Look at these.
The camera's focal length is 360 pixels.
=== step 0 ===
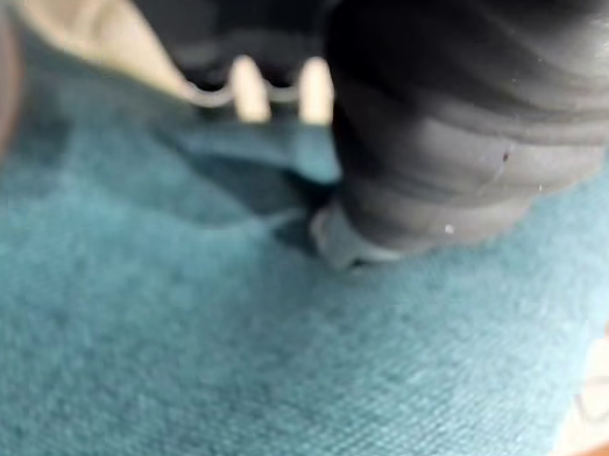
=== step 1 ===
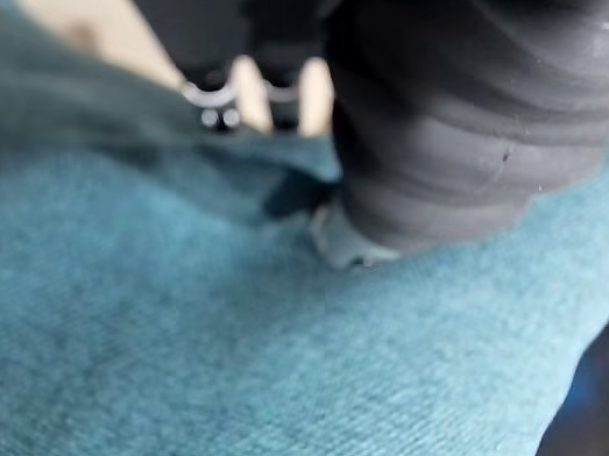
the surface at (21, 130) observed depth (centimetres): 10.0
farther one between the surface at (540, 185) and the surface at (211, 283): surface at (211, 283)
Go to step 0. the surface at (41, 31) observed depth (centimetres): 12.8
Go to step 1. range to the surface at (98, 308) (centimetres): 8.0
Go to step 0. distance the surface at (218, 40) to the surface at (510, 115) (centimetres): 6.3
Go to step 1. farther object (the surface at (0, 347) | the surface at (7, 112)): surface at (7, 112)
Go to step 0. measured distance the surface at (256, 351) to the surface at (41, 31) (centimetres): 12.9
